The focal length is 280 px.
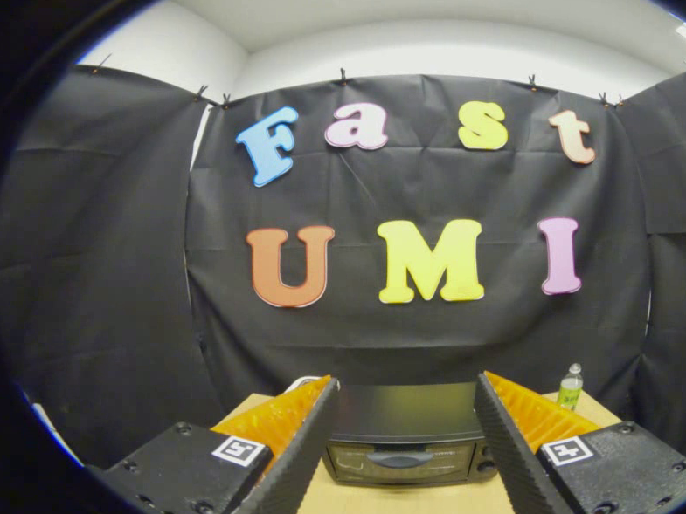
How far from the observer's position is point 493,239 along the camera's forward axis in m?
0.815

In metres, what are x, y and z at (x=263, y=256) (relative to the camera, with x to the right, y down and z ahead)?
(-0.278, -0.006, 0.951)

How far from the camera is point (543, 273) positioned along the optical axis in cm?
74.0

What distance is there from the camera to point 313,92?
1006 mm

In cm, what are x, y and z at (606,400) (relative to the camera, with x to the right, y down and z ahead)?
(100.9, 67.7, 58.4)

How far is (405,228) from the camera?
2.893 feet

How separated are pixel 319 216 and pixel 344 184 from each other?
151 millimetres

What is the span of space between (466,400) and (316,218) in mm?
756

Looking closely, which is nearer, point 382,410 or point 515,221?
point 382,410

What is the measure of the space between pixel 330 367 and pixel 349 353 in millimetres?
87

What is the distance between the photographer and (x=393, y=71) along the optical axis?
3.087 ft

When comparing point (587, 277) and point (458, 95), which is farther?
point (458, 95)

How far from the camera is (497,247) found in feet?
2.654

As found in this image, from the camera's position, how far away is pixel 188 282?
0.966 metres

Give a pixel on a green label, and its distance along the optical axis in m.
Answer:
(570, 387), 0.422 m

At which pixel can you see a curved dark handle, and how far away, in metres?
[399,458], 0.332 metres

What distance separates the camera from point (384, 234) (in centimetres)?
89.3

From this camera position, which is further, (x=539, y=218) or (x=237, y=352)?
(x=237, y=352)

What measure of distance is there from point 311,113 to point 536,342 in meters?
1.290
